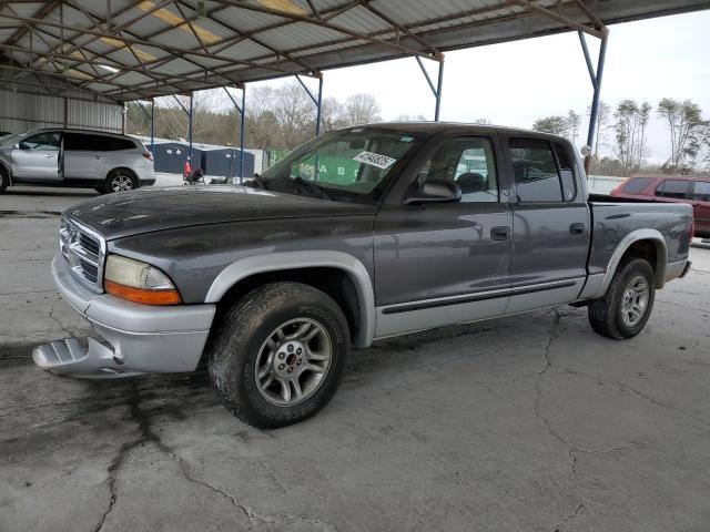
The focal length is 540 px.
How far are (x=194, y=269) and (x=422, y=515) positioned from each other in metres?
1.51

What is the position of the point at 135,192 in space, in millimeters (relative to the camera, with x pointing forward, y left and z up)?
(3449, 1396, 470)

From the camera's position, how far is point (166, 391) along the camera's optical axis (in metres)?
3.34

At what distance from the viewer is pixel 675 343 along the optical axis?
5.21 metres

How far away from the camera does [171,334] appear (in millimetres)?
2545

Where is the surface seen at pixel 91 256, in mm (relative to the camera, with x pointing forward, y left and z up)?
(2805, 1365, 49)

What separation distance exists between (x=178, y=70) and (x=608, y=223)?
60.8 feet

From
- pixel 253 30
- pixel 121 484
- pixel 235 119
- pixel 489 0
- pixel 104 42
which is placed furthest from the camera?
pixel 235 119

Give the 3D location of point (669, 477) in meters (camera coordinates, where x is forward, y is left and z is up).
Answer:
(2.81, -1.63, -1.10)

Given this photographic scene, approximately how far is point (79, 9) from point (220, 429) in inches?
566

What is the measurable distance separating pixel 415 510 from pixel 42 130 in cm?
1438

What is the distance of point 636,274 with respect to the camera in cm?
494

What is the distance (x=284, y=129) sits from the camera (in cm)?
5984

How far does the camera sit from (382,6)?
35.8ft

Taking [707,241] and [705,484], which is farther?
[707,241]

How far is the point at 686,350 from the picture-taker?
499cm

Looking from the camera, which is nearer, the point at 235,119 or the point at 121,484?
the point at 121,484

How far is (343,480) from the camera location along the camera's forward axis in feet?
8.40

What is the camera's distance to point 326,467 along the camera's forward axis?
265 centimetres

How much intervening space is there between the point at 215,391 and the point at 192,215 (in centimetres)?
91

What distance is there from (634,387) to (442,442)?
189 centimetres

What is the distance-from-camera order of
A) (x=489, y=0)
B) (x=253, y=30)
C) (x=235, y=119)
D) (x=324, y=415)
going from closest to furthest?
(x=324, y=415), (x=489, y=0), (x=253, y=30), (x=235, y=119)

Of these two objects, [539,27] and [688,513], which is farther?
[539,27]
